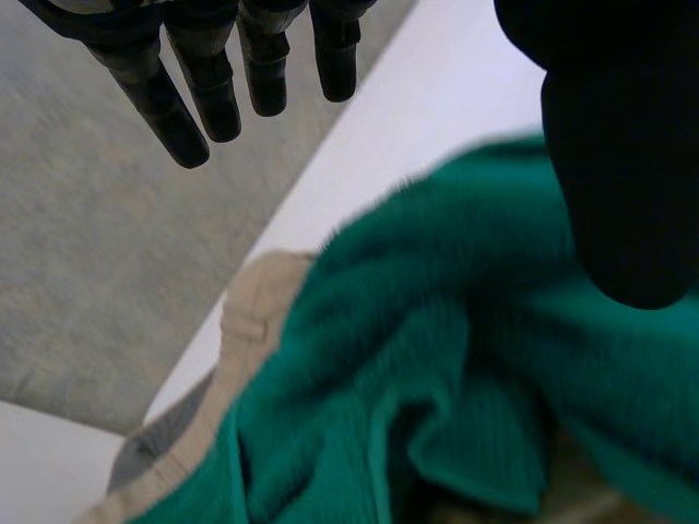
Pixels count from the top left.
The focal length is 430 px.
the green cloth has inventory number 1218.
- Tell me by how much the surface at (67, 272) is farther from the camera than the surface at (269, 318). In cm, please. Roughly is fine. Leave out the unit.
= 15
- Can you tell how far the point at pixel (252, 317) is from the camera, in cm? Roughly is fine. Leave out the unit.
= 34
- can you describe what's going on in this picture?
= a crumpled pile of fabric, mostly green with some tan and a bit of grey, sits on a white surface. dark robot fingers reach in from the top, and a mottled grey floor shows at the upper left.
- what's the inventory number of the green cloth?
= the green cloth's inventory number is 1218.
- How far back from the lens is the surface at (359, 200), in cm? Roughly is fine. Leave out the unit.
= 46
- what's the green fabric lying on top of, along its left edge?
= it's lying over a tan piece of fabric.
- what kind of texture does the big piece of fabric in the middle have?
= fuzzy and ribbed
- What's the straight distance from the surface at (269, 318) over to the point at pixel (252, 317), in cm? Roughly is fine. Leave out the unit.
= 2
